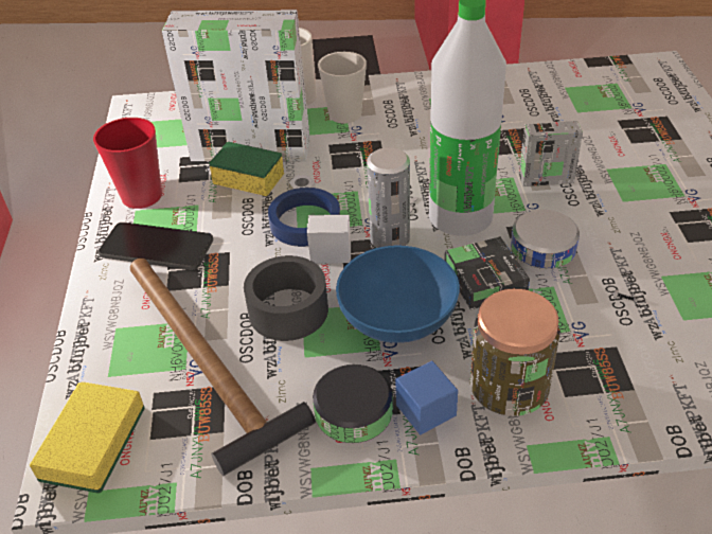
The camera depth at the cup at (132, 163) is 112 cm.
In the real scene, pixel (467, 145) and the cup at (132, 163) are separated by 45 cm, point to point.
Measured in 3D, the distance from pixel (501, 180) to the hammer at (223, 383) is 52 cm.
By my estimate, the hammer at (223, 383) is 92 cm from the camera.
Between pixel (363, 195) and the bottle at (465, 124), the one lying at greater depth is pixel (363, 195).
